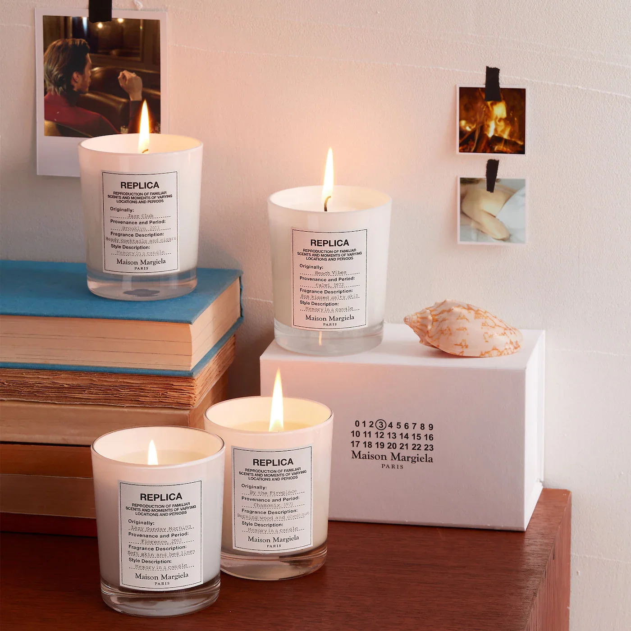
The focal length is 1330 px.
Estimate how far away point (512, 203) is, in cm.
87.8
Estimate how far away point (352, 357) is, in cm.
83.7
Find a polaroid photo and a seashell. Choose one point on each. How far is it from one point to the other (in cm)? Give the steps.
Polaroid photo: pixel (96, 80), depth ≈ 90.8 cm
Seashell: pixel (464, 331), depth ≈ 82.8 cm
Offset in the image plane ≈ 29.6 cm
Depth offset = 90.8 − 82.8 = 8.0 cm
Distance = √(offset in the image plane² + depth offset²) = √(29.6² + 8.0²) = 30.7 cm
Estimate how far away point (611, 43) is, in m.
0.85
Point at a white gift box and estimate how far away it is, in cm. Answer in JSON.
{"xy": [427, 430], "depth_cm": 83.2}
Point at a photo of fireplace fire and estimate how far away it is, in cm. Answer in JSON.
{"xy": [491, 121], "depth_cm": 87.0}
